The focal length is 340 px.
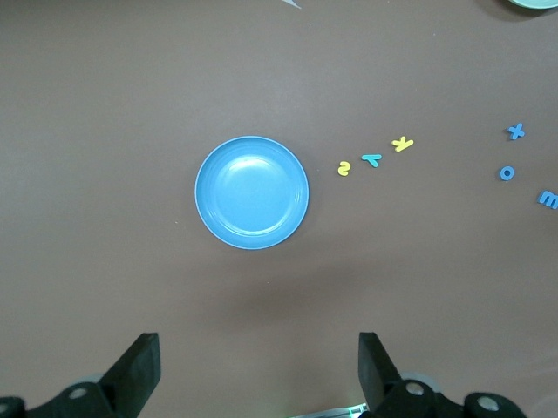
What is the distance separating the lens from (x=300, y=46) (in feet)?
1.89

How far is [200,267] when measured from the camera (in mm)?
630

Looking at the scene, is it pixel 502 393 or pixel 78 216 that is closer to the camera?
pixel 78 216

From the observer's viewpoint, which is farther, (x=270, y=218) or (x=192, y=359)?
(x=192, y=359)

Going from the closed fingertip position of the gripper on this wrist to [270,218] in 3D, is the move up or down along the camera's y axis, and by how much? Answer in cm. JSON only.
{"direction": "up", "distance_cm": 5.3}

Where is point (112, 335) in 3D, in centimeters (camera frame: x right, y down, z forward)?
(-32.5, 23.7, 64.7)

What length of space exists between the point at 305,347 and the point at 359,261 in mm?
199

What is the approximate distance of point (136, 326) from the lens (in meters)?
0.64

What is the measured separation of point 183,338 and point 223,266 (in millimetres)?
166

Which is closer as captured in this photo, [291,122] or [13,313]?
[291,122]

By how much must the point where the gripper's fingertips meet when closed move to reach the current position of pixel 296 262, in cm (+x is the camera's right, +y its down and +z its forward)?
(3.9, 3.0, 46.6)

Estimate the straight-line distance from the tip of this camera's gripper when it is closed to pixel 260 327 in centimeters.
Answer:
50.9

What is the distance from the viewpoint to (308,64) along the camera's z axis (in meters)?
0.58

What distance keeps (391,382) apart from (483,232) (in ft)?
2.02

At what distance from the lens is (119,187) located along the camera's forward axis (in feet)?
1.99

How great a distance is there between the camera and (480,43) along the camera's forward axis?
1.897 feet

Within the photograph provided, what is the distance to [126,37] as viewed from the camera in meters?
0.57

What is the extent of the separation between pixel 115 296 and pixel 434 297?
607 mm

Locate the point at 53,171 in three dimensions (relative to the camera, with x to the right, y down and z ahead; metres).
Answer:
(-0.409, -0.073, 0.601)

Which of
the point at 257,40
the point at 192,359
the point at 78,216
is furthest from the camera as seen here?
the point at 192,359

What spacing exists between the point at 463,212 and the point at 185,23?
595 millimetres

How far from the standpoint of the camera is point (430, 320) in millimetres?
649

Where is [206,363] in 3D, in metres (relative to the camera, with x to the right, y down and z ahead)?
(-0.147, 0.295, 0.657)

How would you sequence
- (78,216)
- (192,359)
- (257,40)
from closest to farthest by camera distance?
(257,40) → (78,216) → (192,359)

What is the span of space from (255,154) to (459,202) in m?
0.38

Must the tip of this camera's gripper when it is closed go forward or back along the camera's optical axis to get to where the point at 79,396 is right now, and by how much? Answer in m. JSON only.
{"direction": "back", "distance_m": 0.063}

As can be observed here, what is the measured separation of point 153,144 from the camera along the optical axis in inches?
23.46
